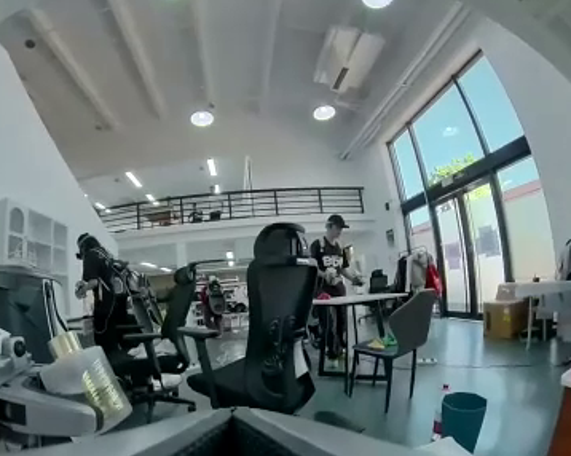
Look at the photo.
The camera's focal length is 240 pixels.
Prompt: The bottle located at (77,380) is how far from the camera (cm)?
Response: 12.4cm

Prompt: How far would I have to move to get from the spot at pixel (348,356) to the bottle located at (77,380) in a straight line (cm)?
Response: 191.2cm

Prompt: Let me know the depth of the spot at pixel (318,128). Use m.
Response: 6.667m

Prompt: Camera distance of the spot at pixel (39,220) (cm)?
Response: 170.4cm

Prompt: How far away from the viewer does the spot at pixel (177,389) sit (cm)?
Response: 150.4cm

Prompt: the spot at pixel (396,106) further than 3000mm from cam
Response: Yes

